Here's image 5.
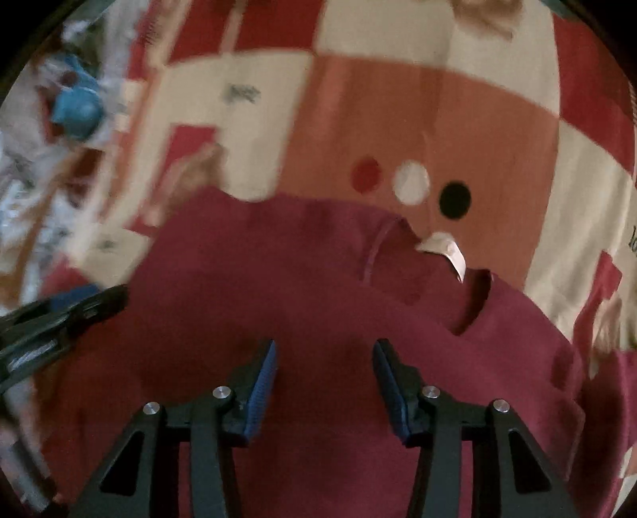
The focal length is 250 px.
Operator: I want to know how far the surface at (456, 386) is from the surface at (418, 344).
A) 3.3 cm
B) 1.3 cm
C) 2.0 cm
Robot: A) 3.3 cm
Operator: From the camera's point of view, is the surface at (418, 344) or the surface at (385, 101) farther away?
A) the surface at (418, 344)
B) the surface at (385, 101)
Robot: B) the surface at (385, 101)
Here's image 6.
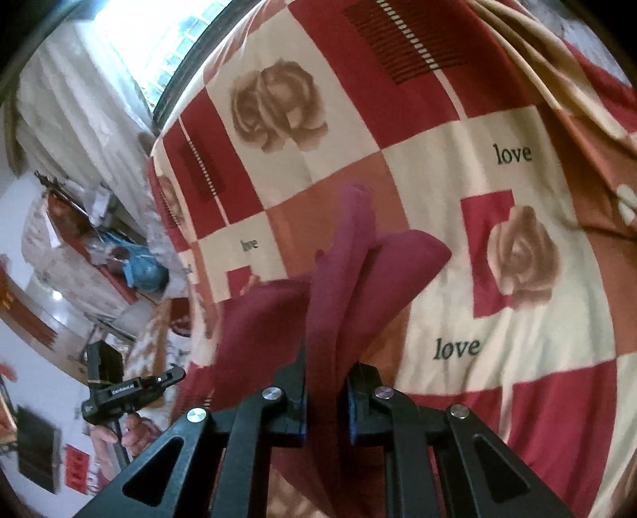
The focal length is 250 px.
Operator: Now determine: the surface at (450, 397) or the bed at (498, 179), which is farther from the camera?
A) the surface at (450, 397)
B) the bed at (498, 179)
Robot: B) the bed at (498, 179)
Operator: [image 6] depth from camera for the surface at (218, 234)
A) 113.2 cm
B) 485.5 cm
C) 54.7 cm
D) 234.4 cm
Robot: C) 54.7 cm
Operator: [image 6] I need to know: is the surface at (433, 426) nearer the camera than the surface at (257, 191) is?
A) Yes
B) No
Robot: A) Yes
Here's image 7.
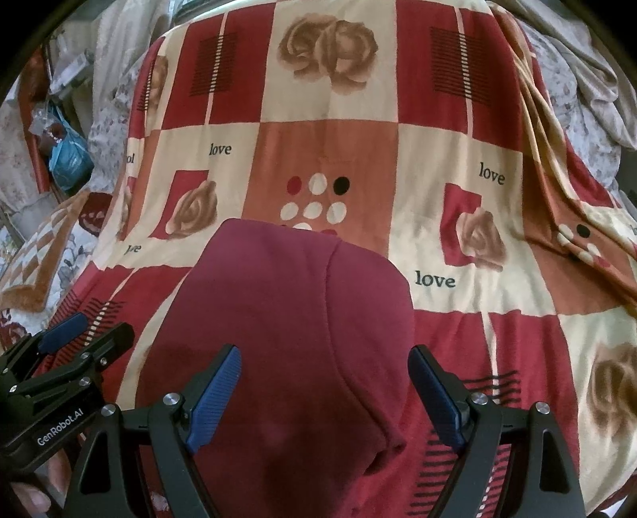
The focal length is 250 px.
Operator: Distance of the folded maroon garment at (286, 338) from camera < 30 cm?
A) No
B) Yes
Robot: B) Yes
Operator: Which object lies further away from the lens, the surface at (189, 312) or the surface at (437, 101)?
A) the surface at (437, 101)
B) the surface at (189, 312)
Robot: A) the surface at (437, 101)
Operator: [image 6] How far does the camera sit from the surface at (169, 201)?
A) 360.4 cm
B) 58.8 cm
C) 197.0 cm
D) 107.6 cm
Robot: B) 58.8 cm
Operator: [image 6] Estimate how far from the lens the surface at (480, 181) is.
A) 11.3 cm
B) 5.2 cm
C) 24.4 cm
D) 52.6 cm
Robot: C) 24.4 cm
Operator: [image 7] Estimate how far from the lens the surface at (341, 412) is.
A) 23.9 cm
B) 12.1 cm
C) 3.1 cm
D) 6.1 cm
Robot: B) 12.1 cm
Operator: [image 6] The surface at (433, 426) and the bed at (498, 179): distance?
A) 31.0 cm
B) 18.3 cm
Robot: A) 31.0 cm
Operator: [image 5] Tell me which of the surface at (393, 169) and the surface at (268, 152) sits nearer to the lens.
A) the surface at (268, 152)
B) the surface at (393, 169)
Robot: B) the surface at (393, 169)
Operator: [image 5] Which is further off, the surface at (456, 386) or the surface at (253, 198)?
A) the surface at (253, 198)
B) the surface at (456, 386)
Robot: A) the surface at (253, 198)
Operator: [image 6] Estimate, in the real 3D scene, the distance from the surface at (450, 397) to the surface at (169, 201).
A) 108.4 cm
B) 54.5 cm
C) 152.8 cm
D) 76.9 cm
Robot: D) 76.9 cm
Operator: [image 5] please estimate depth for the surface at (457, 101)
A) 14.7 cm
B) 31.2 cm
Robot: A) 14.7 cm
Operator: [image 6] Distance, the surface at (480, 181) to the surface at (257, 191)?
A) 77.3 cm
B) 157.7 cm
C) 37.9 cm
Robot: C) 37.9 cm
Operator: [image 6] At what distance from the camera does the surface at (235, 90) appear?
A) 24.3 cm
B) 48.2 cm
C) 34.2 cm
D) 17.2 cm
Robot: C) 34.2 cm
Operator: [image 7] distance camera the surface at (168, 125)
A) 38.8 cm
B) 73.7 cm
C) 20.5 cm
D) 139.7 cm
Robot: A) 38.8 cm
